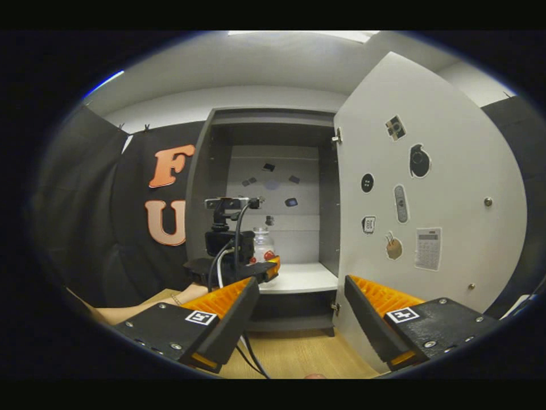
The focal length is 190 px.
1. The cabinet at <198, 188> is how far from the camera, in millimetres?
Depth: 430 mm.
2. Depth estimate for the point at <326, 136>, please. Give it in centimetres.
Depth: 59.2 cm.
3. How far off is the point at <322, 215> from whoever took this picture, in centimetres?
Approximately 65.5 cm.
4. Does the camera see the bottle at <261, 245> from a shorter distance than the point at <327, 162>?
yes
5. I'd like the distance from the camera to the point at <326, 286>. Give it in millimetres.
Approximately 432 mm.
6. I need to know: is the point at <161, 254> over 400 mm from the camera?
yes
